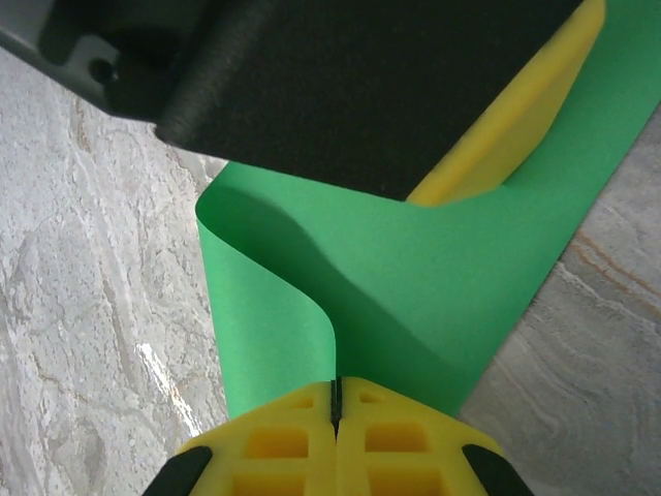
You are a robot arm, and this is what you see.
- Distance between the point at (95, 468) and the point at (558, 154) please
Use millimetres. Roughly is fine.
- about 189 mm
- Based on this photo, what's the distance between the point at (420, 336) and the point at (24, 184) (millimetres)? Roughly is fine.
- about 210 mm
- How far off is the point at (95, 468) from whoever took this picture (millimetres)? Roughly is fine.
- about 155 mm
